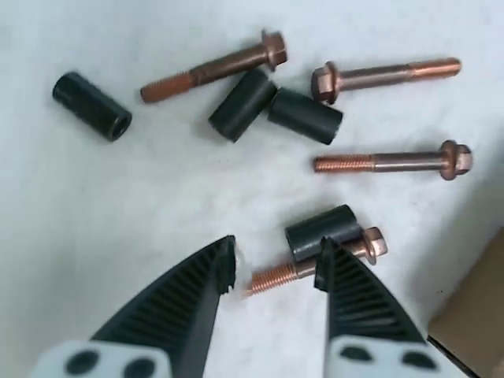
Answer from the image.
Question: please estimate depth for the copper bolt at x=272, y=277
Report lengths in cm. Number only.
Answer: 17.8

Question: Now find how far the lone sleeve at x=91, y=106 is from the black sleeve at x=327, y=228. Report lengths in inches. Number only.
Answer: 4.8

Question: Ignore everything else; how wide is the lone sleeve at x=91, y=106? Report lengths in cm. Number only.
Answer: 1.6

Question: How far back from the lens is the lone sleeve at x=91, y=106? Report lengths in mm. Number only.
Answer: 164

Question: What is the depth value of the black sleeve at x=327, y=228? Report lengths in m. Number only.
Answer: 0.168

